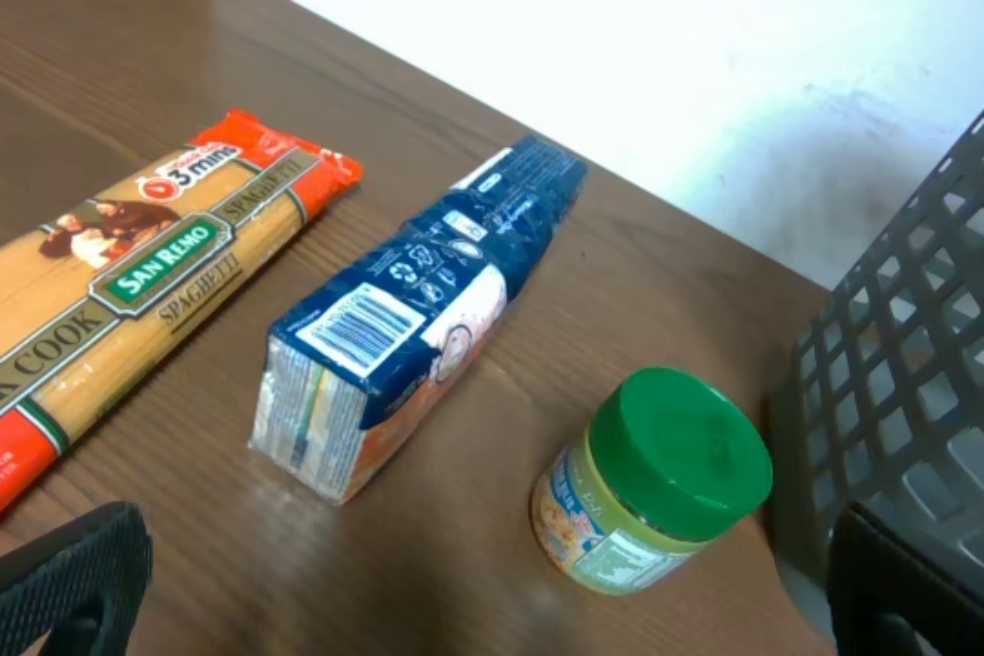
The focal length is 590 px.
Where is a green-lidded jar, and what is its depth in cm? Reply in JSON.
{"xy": [645, 489], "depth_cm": 21.5}
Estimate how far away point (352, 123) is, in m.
0.486
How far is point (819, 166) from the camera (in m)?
0.507
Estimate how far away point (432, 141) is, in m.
0.511
